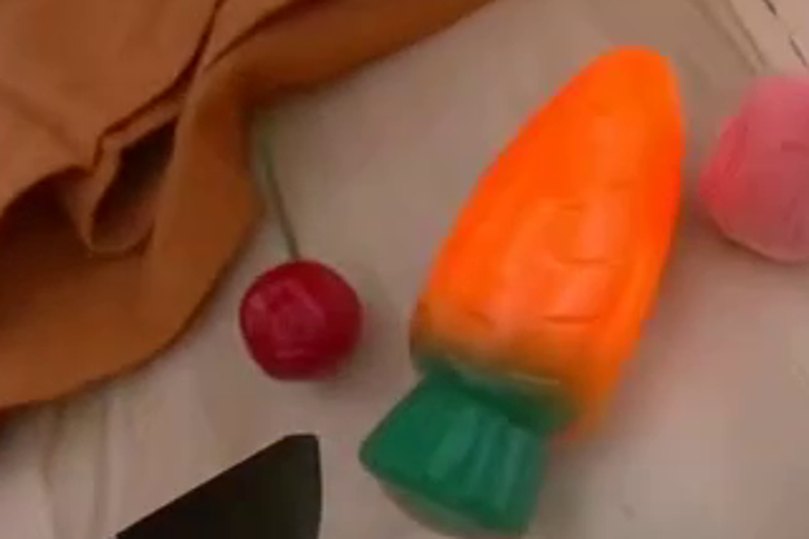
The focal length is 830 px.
Describe the move, relative to the hand, that would put the fingertips at the red cherry. Give it in centimeters. left: 4.8 cm, then up: 0.2 cm, then forward: 5.8 cm
